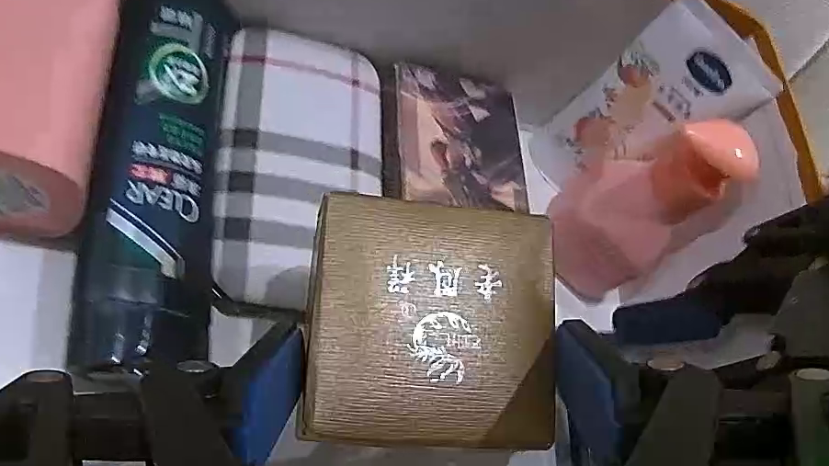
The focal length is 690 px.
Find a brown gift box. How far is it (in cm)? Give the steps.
Position in the image: (430, 304)
Edge pixels: (425, 445), (444, 206)
Span in the image = √((444 - 425)² + (445 - 206)²) = 240 px
Real span ≈ 5.2 cm
Distance = focal length · real span / span in the image = 690 · 5.2 / 240 = 14.9 cm
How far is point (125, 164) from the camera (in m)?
0.179
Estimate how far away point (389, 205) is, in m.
0.150
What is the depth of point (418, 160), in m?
0.246
